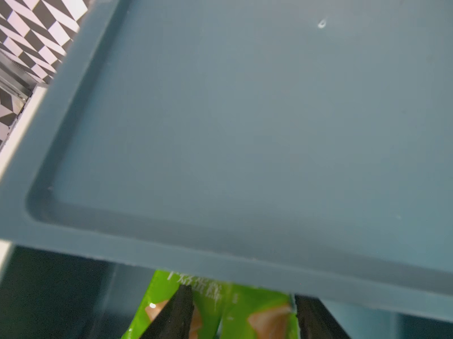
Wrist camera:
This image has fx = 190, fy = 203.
how far left right up down to get on the green packet at 257,319 Approximately 0.013 meters right and 0.004 meters down.
